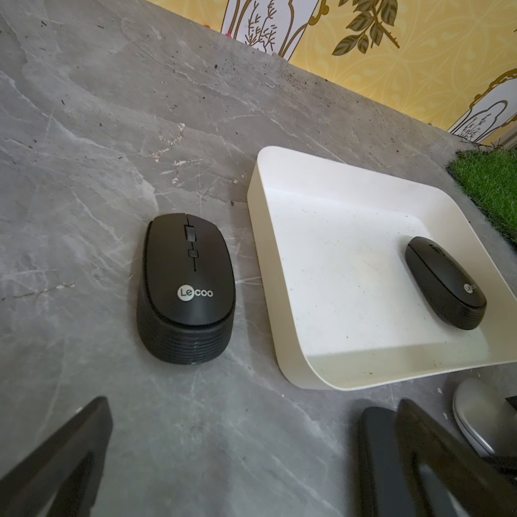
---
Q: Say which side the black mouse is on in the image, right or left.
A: Right.
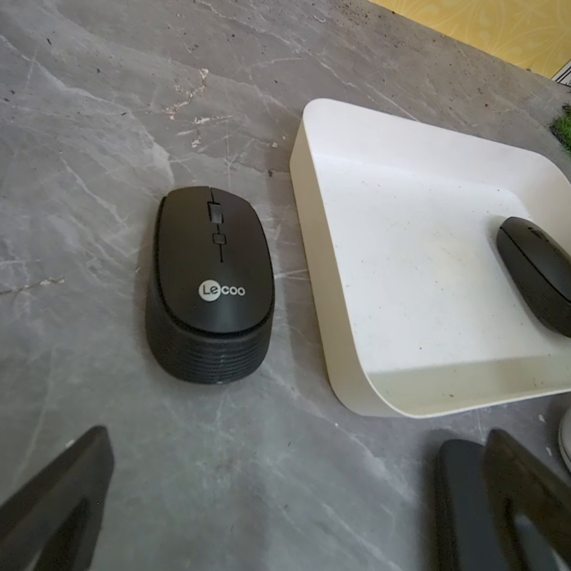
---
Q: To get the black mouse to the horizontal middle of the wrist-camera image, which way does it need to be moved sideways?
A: Left.
